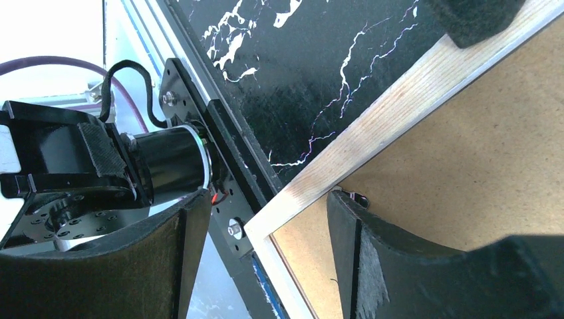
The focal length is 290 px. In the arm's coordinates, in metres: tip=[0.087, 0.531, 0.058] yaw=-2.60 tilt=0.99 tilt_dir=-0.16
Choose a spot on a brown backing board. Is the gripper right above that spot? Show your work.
Brown backing board: pixel (488, 142)
Spot straight below the gripper: (296, 186)
Offset right in the image ~ 0.083 m
Offset up in the image ~ 0.040 m
Image right, in the arm's axes = (cos(yaw), sin(yaw)) = (cos(-2.60), sin(-2.60)) = (-0.857, -0.516)
Image up, in the arm's axes = (-sin(yaw), cos(yaw)) = (0.516, -0.857)
Move = offset right * image right + offset up * image up = 0.083 * (-0.857, -0.516) + 0.040 * (0.516, -0.857) = (-0.050, -0.077) m
Target = tip + move = (0.087, 0.531) + (-0.050, -0.077) = (0.037, 0.454) m
Distance to move = sqrt((-0.050)**2 + (-0.077)**2) = 0.092 m
Lined up (within 0.02 m)? 0.092 >= 0.02, so no
